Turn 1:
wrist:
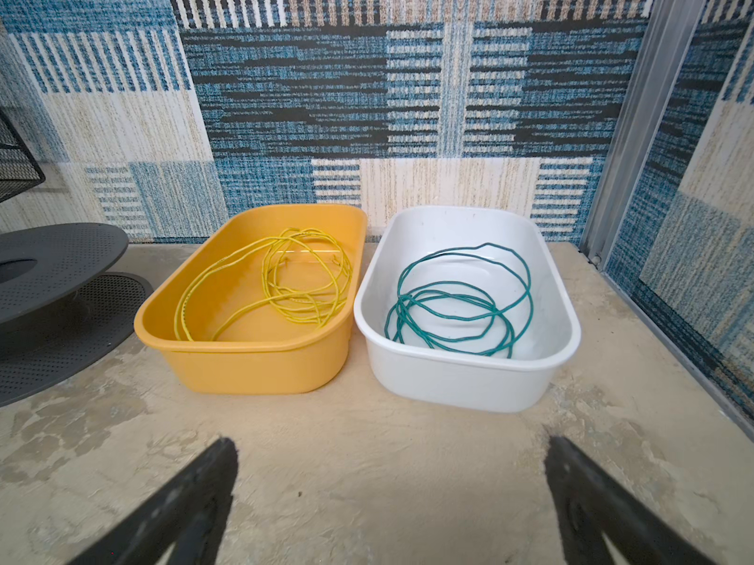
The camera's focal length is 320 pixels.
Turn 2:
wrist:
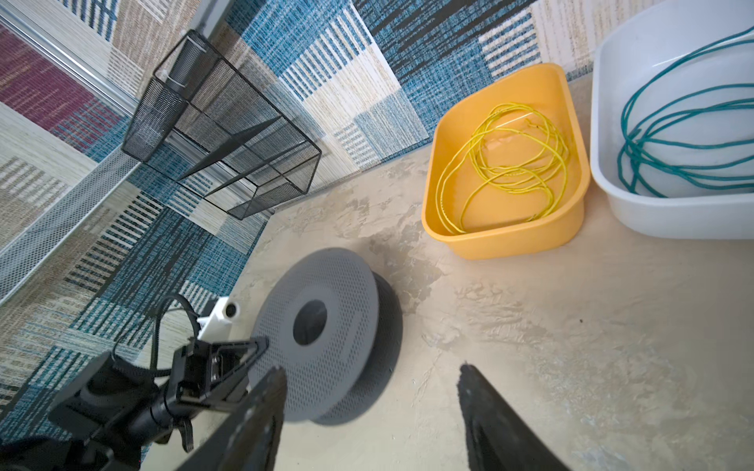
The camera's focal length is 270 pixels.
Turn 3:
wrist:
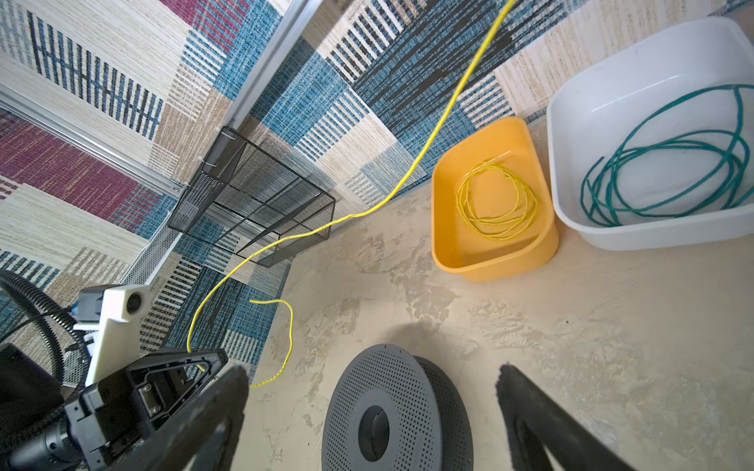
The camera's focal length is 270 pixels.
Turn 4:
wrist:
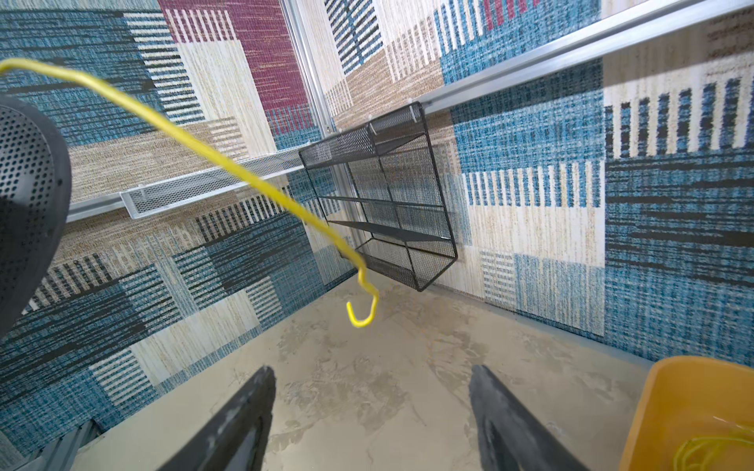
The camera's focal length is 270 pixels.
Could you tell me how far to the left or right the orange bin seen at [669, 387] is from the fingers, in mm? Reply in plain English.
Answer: 310 mm to the right, approximately.
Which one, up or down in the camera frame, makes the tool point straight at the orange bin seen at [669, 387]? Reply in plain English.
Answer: I'd say down.
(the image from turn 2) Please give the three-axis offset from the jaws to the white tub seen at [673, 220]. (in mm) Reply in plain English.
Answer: That's 222 mm to the right, 8 mm up and 113 mm forward.
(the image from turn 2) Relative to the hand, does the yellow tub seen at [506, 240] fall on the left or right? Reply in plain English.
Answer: It's right for the yellow tub seen at [506, 240].
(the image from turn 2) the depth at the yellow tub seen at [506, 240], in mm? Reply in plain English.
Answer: I'd say 258 mm.
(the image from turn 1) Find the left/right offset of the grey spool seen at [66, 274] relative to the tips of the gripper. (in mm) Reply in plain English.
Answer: Something like 286 mm to the left.
